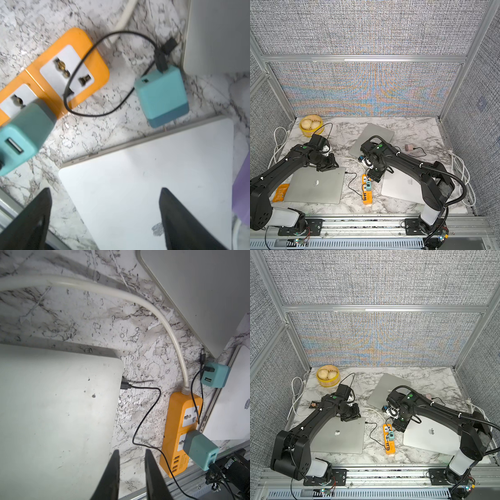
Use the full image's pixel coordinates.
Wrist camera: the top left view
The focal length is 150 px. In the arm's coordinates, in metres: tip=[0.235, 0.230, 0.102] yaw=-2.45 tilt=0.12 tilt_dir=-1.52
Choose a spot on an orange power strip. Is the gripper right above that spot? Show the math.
Orange power strip: at (35, 86)
Spot straight below the gripper: (102, 127)
Gap right in the picture ~ -0.057 m
Gap up in the picture ~ 0.054 m
Picture right, in the arm's axes = (cos(yaw), sin(yaw)) = (cos(-2.45), sin(-2.45)) = (-0.770, -0.638)
Picture up, in the arm's axes = (-sin(yaw), cos(yaw)) = (0.638, -0.770)
Move = gap right * picture right + gap up * picture up = -0.057 * (-0.770, -0.638) + 0.054 * (0.638, -0.770) = (0.078, -0.005) m
Goal = tip + move = (0.235, 0.230) + (0.078, -0.005) = (0.313, 0.225) m
Length of the move = sqrt(0.078**2 + (-0.005)**2) = 0.078 m
Lined up (within 0.02 m)? 0.078 >= 0.02, so no
